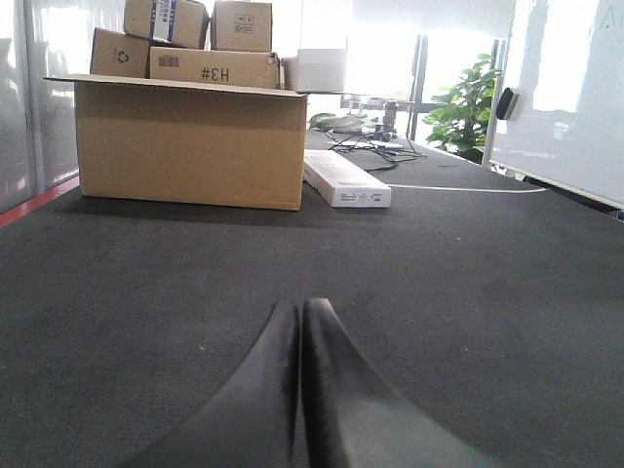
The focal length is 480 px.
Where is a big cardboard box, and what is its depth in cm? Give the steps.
Pixel: (190, 141)
Edges: (76, 134), (304, 150)
Size in the image = √((304 − 76)² + (150 − 134)²) = 229 px
Actual size ≈ 44.1 cm
Distance from the camera = focal length × actual size / size in the image = 480 × 44.1 / 229 = 92.4 cm
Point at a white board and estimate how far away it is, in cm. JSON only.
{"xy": [570, 97], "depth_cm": 139.4}
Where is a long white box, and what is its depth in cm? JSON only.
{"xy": [346, 180], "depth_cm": 112.3}
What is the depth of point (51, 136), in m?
1.088
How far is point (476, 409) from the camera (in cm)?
41.6
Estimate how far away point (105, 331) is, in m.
0.498
